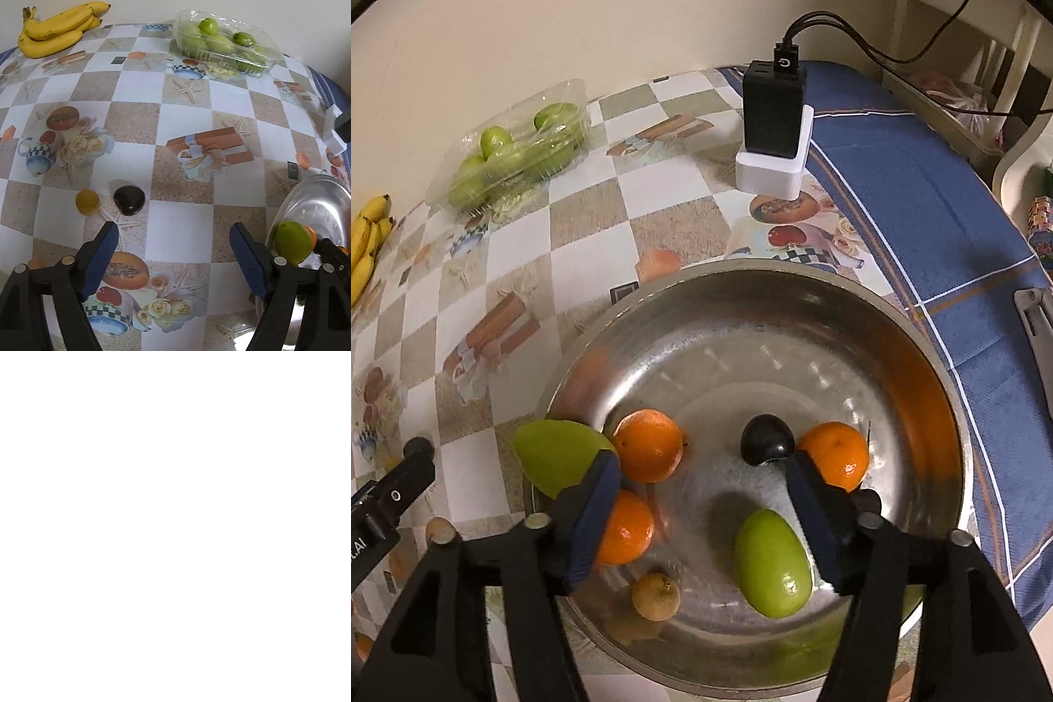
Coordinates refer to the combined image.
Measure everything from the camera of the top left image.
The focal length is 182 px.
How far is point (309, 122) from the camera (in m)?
0.248
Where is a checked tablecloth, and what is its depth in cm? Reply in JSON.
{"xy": [184, 120], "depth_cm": 21.5}
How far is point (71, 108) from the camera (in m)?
0.209
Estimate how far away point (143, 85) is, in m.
0.229
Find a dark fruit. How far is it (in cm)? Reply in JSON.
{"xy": [129, 200], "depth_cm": 16.0}
